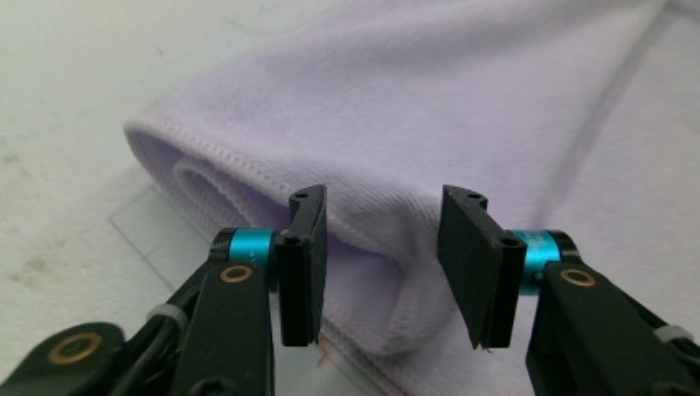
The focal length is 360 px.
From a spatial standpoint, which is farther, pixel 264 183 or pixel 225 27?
pixel 225 27

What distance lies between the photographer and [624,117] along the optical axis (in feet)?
0.644

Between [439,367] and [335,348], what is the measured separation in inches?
1.44

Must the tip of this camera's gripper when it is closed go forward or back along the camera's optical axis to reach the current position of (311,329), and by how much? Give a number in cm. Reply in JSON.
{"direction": "back", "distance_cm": 3.7}

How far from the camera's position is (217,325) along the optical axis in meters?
0.057

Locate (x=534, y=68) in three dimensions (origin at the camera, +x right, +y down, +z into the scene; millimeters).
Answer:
(104, -74, 202)

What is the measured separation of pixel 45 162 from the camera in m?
0.149

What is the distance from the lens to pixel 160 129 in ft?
0.333

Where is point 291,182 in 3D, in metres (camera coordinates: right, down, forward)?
(-0.017, -0.005, 0.103)

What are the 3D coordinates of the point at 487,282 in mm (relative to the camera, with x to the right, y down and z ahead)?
(29, 18, 75)

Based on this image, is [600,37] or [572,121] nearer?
[572,121]

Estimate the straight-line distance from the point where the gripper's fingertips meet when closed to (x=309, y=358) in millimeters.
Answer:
53

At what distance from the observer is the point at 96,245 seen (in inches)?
5.26

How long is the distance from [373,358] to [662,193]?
163mm

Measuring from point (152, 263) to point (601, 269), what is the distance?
0.179 meters

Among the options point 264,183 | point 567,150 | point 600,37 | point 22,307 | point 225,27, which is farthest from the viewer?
point 600,37

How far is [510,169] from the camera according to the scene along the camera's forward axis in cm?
16.8

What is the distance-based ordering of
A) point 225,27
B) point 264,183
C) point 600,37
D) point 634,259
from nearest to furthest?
point 264,183 < point 634,259 < point 225,27 < point 600,37

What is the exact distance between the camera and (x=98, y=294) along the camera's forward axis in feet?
0.409

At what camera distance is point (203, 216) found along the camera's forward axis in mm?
131

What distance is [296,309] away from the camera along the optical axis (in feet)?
0.244

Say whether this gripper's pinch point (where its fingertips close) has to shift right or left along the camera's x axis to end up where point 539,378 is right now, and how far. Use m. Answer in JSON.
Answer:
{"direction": "right", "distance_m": 0.028}

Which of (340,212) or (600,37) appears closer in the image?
(340,212)

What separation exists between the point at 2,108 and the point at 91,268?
9.7 cm

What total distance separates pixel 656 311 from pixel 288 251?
0.507 feet

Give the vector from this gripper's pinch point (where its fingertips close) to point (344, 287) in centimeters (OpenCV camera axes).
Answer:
(-1.2, 2.1, 0.2)
